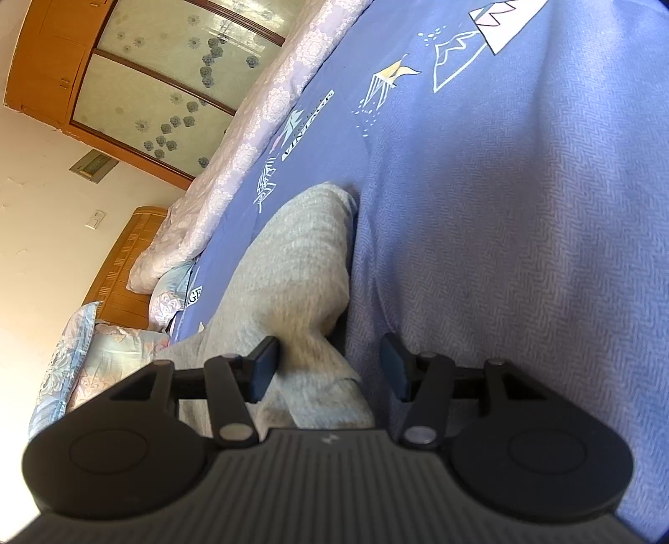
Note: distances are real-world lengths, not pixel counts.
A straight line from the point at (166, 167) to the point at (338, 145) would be 8 feet long.
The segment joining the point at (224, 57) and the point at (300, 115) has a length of 6 feet.
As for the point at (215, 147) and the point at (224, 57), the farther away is the point at (215, 147).
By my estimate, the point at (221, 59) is 6 feet from the camera.
